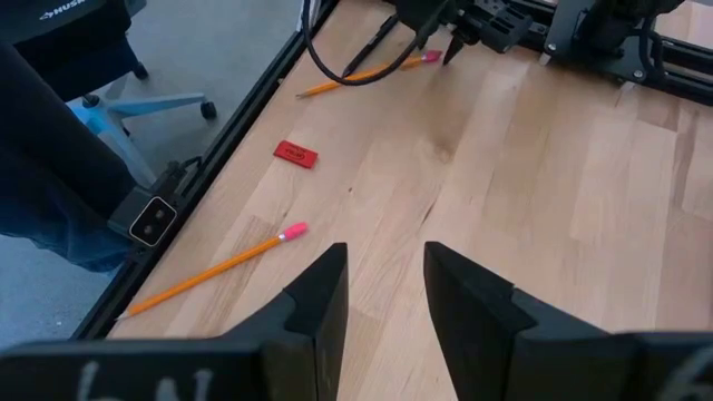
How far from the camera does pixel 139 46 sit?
1616 millimetres

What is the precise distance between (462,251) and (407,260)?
59 millimetres

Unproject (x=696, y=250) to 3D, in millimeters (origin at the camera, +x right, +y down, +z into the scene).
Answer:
(359, 54, 377)

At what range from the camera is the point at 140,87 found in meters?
1.51

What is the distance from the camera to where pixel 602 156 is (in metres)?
0.42

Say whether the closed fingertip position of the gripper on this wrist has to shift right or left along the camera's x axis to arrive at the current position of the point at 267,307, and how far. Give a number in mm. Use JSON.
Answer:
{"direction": "left", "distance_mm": 27}

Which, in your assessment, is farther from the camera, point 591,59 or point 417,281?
point 591,59

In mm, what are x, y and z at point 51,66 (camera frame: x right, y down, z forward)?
(-702, -306, 826)

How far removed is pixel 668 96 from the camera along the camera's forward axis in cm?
46.3

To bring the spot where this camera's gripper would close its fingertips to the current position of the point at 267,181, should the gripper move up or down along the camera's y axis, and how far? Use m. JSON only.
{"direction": "up", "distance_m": 0.039}

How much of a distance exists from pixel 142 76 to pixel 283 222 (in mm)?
1527

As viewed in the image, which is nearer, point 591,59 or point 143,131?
point 591,59

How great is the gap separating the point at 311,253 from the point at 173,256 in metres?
0.14

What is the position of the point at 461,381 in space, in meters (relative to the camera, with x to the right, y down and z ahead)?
(0.025, 0.043, 0.085)

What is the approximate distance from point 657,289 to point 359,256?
30.3 cm

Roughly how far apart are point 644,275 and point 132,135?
5.271ft

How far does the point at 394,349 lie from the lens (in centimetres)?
33.6

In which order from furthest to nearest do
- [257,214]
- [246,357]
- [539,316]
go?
[257,214], [539,316], [246,357]

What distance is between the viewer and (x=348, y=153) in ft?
1.39

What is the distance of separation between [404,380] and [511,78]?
39.1cm

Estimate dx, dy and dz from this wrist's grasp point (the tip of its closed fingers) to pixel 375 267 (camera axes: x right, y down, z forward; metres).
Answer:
(0.010, 0.051, 0.259)

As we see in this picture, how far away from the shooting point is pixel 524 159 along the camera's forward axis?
42.3 cm

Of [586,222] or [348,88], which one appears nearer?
[586,222]

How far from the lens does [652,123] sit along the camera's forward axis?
1.461 feet

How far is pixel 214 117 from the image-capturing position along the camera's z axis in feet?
4.74

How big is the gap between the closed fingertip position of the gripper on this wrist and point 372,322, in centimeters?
25.7

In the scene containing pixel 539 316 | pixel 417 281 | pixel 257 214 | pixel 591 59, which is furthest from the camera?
pixel 591 59
